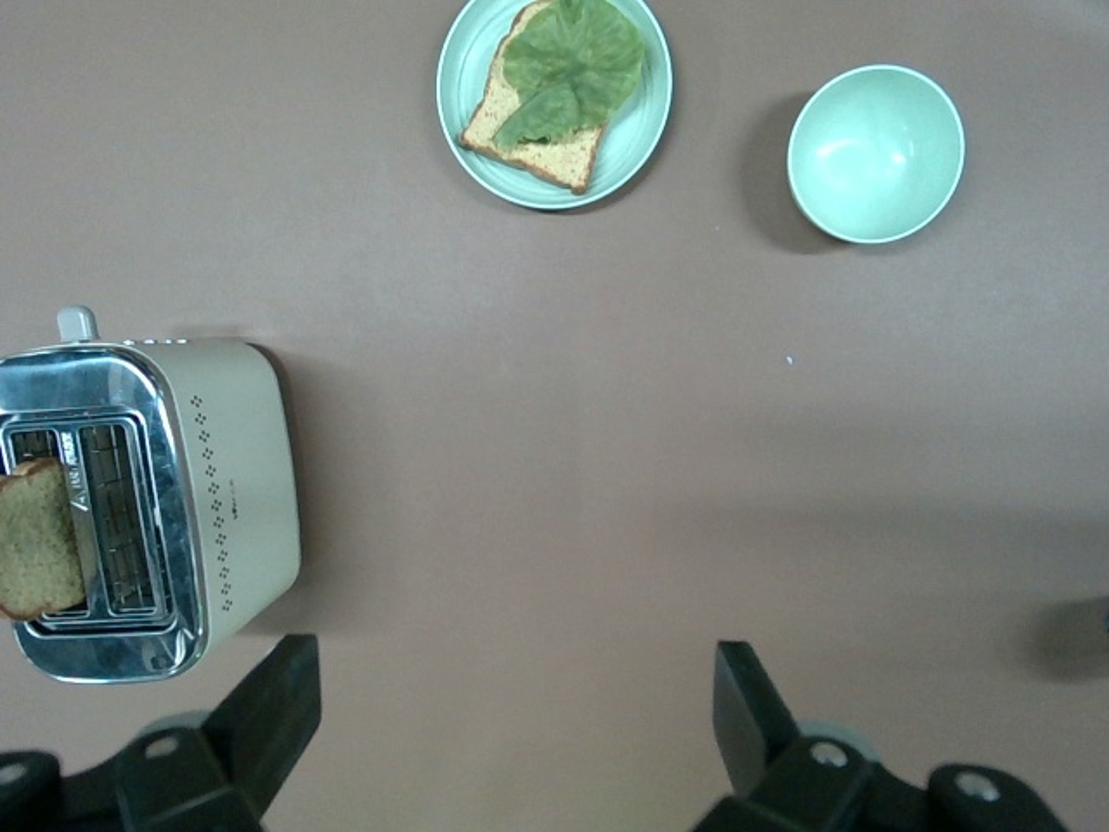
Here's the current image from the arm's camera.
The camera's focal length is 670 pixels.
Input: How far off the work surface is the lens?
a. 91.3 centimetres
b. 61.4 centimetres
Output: b
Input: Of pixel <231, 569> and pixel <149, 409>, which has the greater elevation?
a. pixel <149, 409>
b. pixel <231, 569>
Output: a
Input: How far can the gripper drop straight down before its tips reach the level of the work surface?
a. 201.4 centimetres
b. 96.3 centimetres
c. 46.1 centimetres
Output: c
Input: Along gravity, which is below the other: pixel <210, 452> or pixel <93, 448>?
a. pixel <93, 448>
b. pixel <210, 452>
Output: b
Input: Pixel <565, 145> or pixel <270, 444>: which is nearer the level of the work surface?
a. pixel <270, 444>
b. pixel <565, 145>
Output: b
